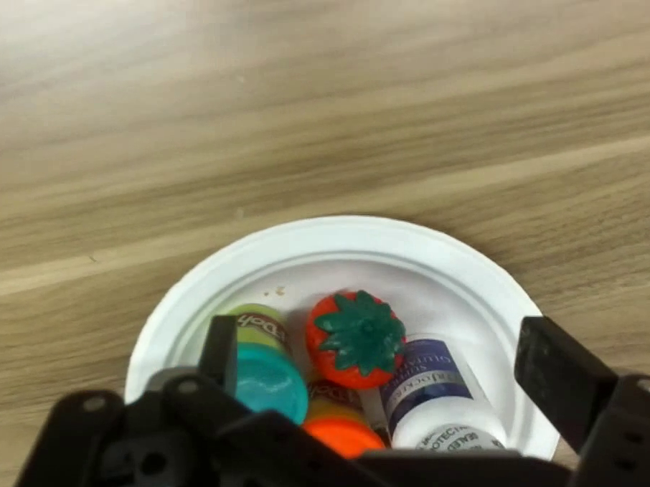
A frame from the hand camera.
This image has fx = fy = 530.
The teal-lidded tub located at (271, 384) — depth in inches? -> 8.6 inches
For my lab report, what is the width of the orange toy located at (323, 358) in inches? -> 1.7 inches
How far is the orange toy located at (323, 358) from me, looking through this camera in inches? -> 9.2 inches
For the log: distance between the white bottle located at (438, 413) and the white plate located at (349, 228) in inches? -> 3.3 inches
